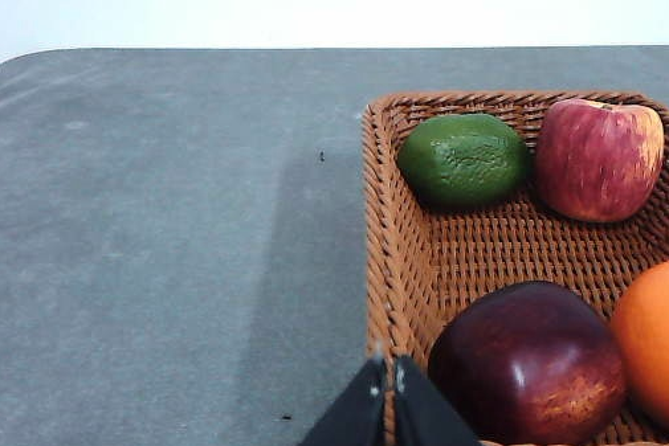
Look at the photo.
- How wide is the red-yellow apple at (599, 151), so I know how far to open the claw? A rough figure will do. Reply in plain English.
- 69 millimeters
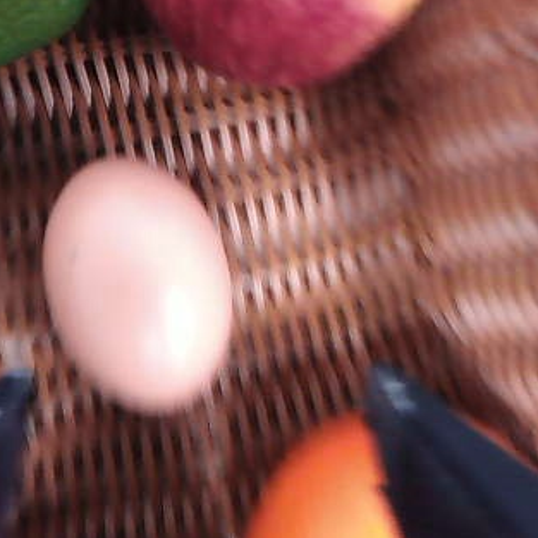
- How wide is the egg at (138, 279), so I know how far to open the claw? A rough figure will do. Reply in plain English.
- 44 millimeters
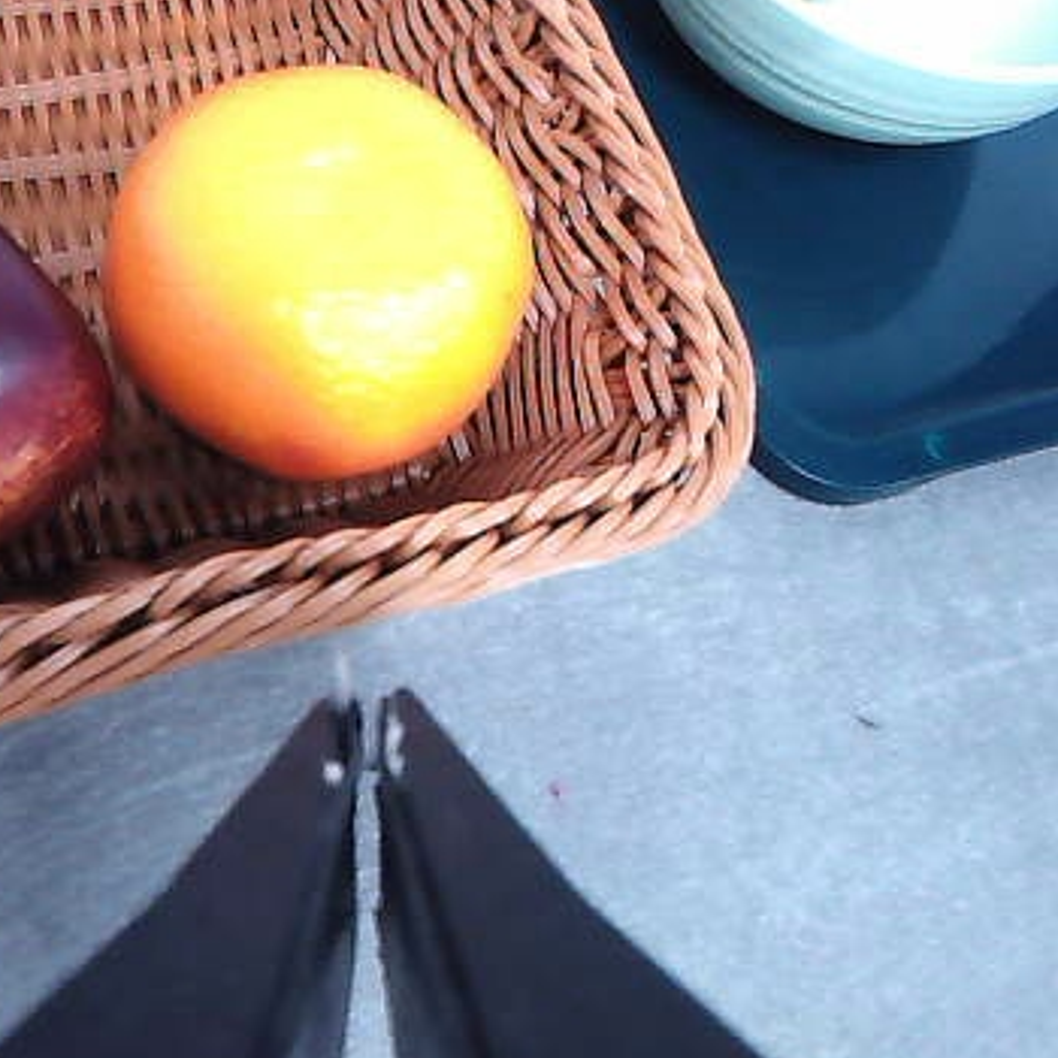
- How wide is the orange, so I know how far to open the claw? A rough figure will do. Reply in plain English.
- 74 millimeters
